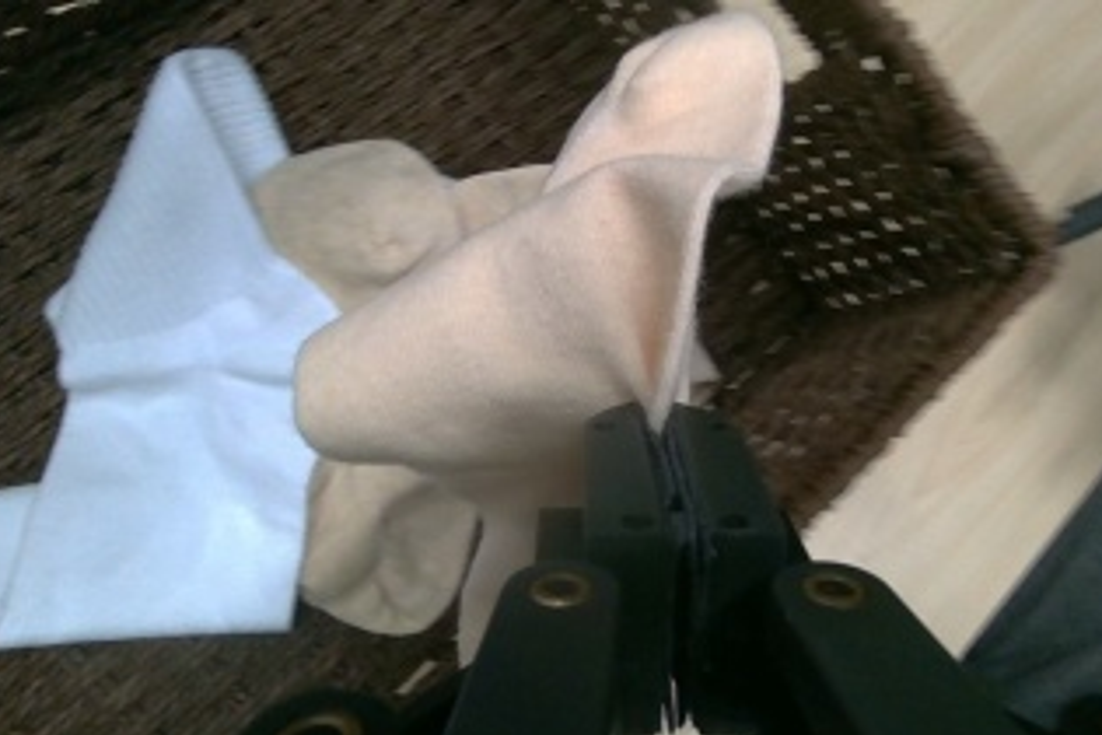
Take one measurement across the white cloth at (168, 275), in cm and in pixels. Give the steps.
Physical size: about 18.4 cm
Endpoints: (117, 639), (201, 50)
Size in pixels = sqrt((201 - 117)^2 + (639 - 50)^2) = 595 px
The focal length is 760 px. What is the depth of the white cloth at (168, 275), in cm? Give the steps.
Distance = focal length * physical size / size in pixels = 760 * 18.4 / 595 = 23.5 cm
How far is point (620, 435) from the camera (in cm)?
9.9
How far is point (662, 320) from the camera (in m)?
0.105
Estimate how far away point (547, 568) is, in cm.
7.3
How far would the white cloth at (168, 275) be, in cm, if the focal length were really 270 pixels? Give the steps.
Distance = focal length * physical size / size in pixels = 270 * 18.4 / 595 = 8.3 cm
